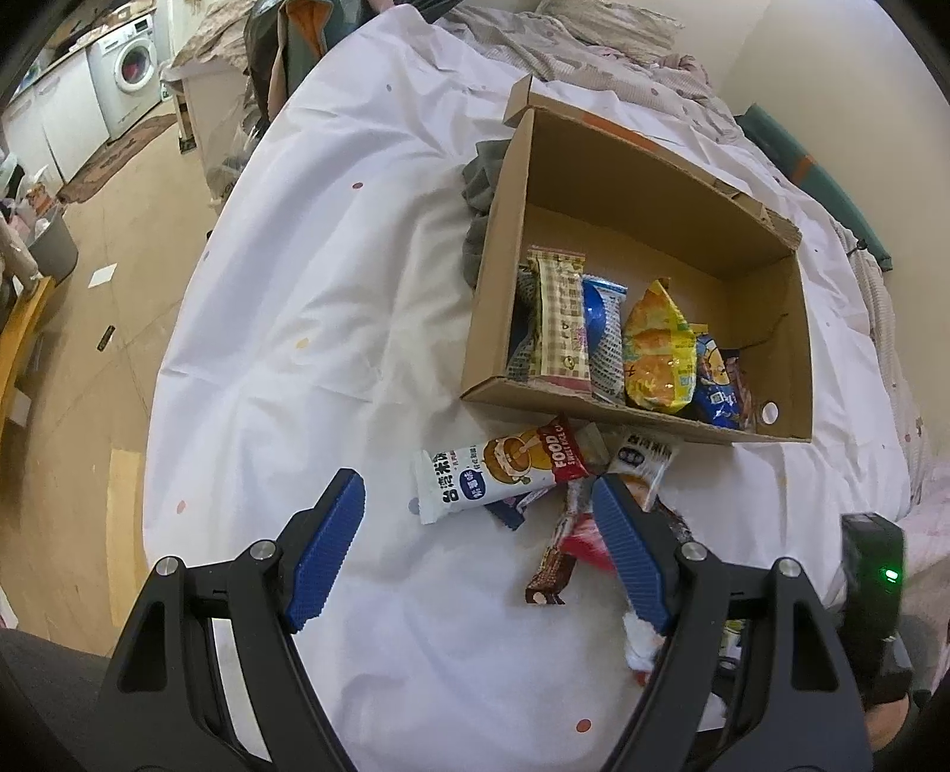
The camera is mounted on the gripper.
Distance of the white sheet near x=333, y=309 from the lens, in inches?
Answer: Around 9.8 in
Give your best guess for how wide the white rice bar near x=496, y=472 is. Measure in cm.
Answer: Around 3.5 cm
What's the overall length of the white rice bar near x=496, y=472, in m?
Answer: Around 0.099 m
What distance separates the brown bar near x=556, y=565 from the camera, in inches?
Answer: Around 7.5 in
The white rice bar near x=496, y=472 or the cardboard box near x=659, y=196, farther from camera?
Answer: The cardboard box
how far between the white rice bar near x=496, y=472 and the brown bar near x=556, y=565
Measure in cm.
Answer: Around 6.6 cm
